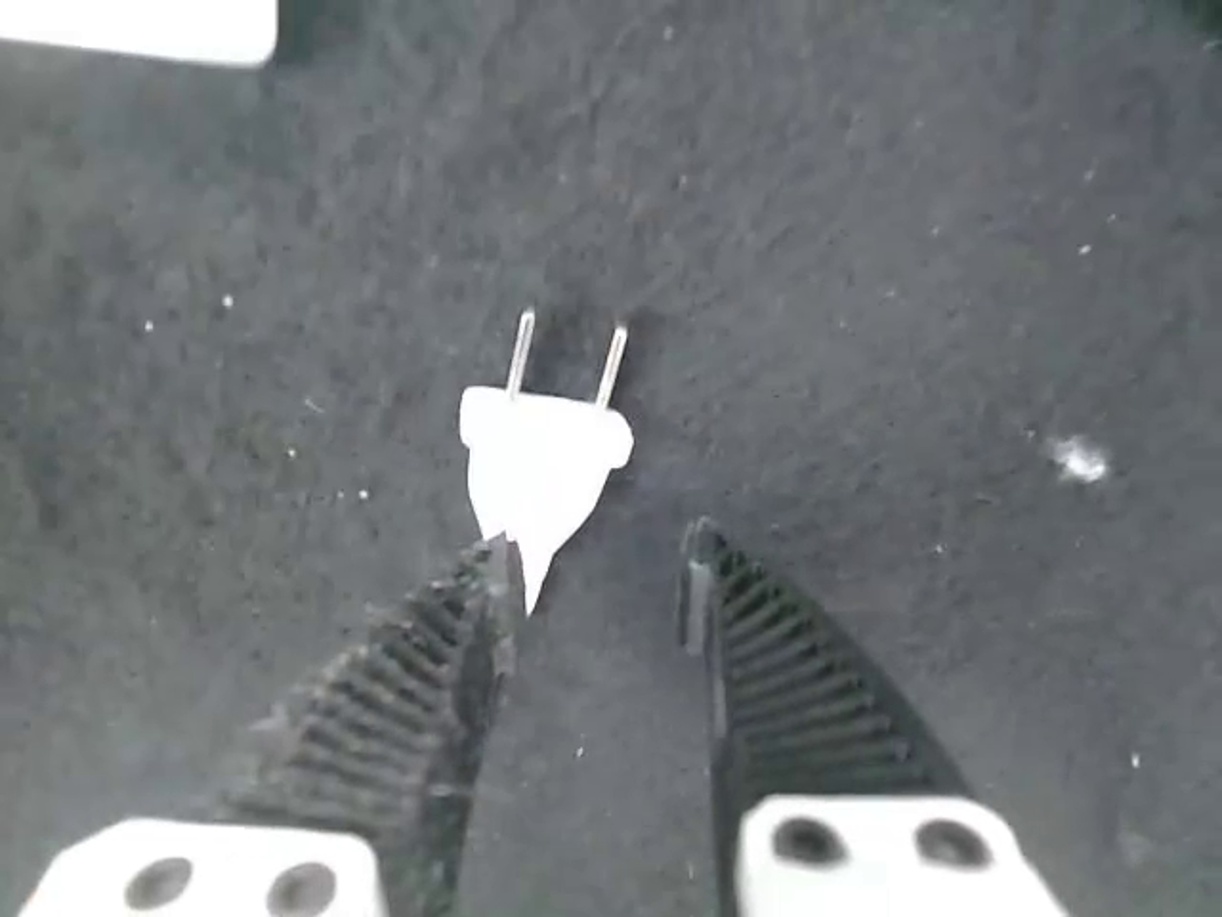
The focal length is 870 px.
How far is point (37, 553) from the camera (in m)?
0.13
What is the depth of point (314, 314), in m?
0.12
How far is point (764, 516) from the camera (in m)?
0.14
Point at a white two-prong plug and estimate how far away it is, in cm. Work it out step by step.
Location: (545, 449)
Edges: (462, 396), (602, 486)
Span in the image = sqrt((602 - 462)**2 + (486 - 396)**2) = 166 px
Actual span ~ 2.5 cm
Distance = focal length * actual span / span in the image = 870 * 2.5 / 166 = 13.1 cm
